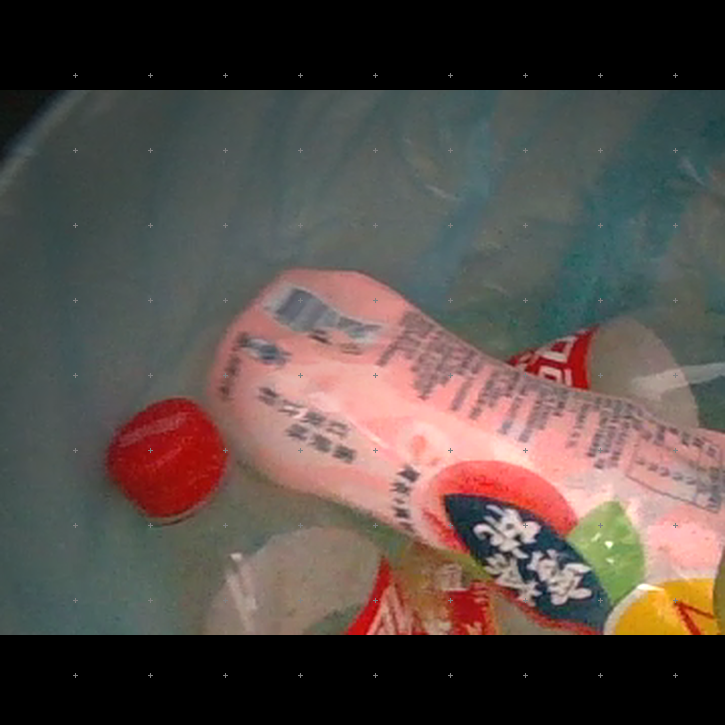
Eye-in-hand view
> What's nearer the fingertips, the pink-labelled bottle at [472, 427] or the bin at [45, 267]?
The bin.
